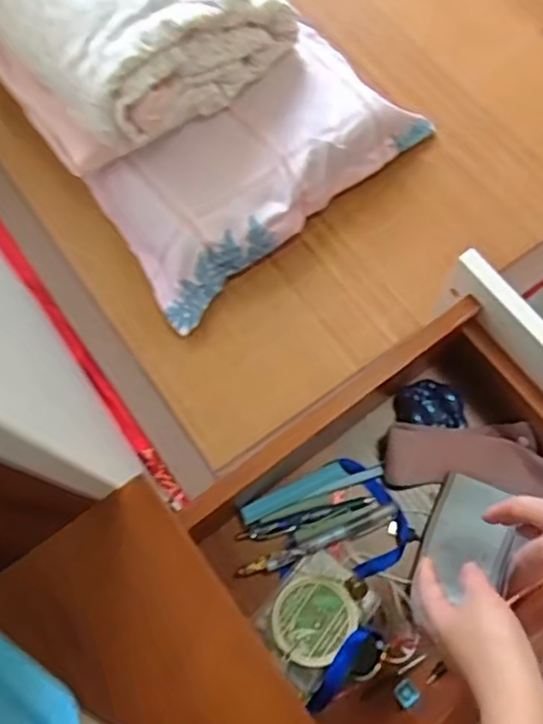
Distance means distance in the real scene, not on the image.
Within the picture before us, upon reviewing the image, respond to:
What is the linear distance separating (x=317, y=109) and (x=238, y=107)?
11.7 cm

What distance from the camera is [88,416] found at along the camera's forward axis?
844 mm

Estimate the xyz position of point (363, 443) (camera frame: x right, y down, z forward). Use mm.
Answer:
(100, 89, 695)

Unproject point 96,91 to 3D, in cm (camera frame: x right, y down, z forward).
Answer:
(-21.2, -32.9, 78.4)

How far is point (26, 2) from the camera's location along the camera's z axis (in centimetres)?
84.6

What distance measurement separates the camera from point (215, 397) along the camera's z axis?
34.75 inches

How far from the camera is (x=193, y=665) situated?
1.564ft

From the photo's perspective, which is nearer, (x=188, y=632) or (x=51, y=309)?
(x=188, y=632)

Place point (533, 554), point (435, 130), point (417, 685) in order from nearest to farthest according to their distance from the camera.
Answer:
point (533, 554) → point (417, 685) → point (435, 130)

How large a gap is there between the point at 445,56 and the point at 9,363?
876 millimetres

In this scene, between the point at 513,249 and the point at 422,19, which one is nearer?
the point at 513,249

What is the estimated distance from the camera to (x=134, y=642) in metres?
0.486

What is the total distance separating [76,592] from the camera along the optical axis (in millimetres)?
499

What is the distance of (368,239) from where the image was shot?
96.0cm

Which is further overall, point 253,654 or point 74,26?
point 74,26

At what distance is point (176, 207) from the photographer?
89.2 centimetres

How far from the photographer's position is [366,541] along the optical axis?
66.4 centimetres

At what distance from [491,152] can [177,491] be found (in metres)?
0.711

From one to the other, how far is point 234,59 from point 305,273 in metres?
0.313

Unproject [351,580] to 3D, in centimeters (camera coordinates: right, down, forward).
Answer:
(7.9, 21.6, 63.3)

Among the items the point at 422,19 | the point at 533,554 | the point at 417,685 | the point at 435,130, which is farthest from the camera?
the point at 422,19

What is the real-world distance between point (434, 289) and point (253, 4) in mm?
469

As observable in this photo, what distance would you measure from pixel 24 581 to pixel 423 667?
0.377 meters
